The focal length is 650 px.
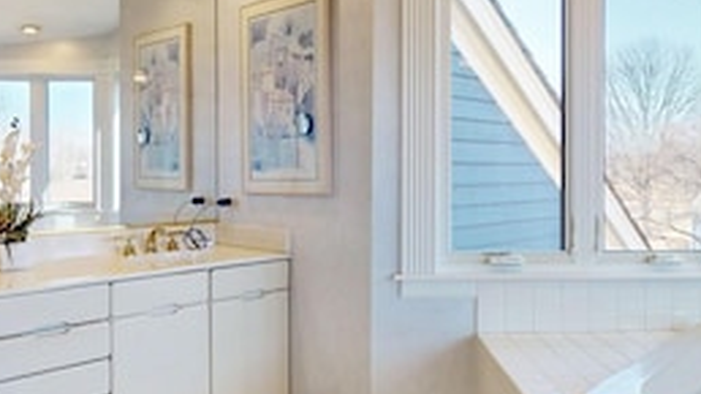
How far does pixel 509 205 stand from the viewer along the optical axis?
2608 mm

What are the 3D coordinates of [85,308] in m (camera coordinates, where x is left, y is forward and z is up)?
(0.86, 2.22, -0.36)

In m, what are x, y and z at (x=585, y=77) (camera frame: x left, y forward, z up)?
(-0.94, 2.49, 0.48)

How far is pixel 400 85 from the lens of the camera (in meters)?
2.46

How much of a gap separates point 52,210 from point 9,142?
318 mm

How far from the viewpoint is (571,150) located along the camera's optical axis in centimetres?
251

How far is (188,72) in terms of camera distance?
3.03 meters

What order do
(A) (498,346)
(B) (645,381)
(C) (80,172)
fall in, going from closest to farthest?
1. (B) (645,381)
2. (A) (498,346)
3. (C) (80,172)

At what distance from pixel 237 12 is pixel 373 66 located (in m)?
0.84

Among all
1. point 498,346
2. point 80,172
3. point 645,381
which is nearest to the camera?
point 645,381

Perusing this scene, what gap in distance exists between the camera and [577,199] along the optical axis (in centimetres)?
252

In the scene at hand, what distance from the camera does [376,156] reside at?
2484 millimetres

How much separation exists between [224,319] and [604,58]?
1835mm

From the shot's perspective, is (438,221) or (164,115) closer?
(438,221)

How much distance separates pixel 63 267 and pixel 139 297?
0.35m

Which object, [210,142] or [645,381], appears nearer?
[645,381]

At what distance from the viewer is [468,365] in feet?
8.19

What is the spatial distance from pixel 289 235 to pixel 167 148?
738mm

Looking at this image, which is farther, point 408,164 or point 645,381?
point 408,164

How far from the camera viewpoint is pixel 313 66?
104 inches

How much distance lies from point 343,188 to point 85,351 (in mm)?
1072

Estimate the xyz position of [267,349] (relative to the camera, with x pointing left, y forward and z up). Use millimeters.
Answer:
(332, 2754, -626)

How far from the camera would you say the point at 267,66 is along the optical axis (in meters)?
2.81
